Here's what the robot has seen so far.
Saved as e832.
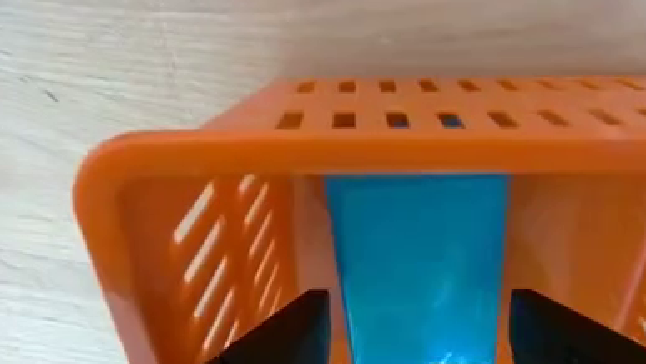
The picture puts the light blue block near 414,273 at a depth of 9.3 cm.
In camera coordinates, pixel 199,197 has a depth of 8.0 cm.
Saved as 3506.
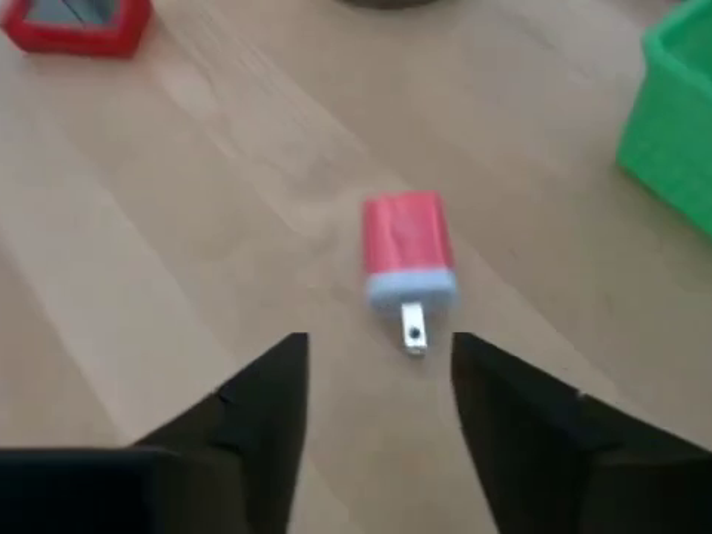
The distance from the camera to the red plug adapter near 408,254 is 15.2 cm.
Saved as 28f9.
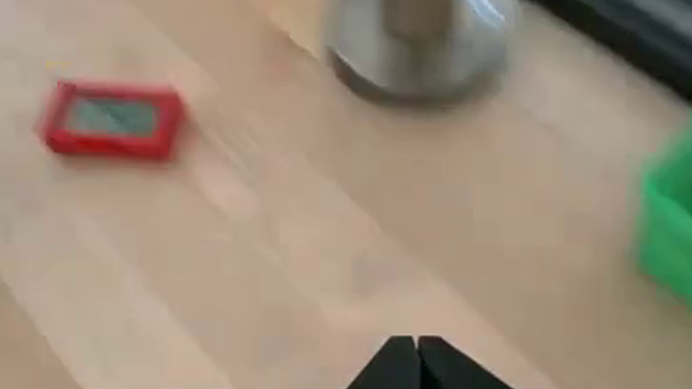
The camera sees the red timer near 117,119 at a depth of 30.8 cm.
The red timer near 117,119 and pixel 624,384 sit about 25.8 cm from each other.
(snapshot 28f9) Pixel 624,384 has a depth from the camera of 23.7 cm.
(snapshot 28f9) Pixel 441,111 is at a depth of 31.6 cm.
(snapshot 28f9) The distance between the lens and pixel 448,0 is 29.9 cm.
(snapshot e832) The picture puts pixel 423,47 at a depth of 10.4 cm.
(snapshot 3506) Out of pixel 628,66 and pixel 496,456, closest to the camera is pixel 496,456.
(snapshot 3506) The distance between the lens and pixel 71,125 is 21.5 cm.
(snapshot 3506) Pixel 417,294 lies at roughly 15.4 cm from the camera.
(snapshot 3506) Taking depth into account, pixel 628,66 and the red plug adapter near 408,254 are 14.7 cm apart.
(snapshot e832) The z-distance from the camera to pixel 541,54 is 10.2 cm.
